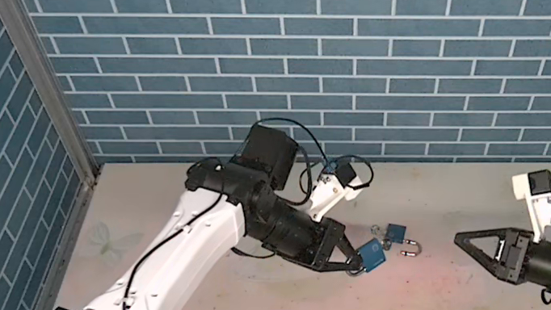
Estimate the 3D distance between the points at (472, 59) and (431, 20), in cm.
11.4
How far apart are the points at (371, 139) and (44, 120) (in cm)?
62.8
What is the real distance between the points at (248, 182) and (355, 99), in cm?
56.9
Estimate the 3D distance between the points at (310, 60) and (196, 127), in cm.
28.2
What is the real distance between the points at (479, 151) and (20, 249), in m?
0.893
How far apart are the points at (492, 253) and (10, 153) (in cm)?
85.6
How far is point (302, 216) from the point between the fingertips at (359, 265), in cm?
12.1
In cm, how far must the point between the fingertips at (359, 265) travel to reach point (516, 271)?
21.2
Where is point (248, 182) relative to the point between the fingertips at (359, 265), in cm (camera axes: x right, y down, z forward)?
-11.9, -10.1, -19.5
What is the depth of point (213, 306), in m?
1.030
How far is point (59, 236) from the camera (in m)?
1.178
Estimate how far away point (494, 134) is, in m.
1.203
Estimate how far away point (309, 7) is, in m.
0.990
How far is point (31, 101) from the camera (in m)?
1.068
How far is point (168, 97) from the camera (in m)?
1.134
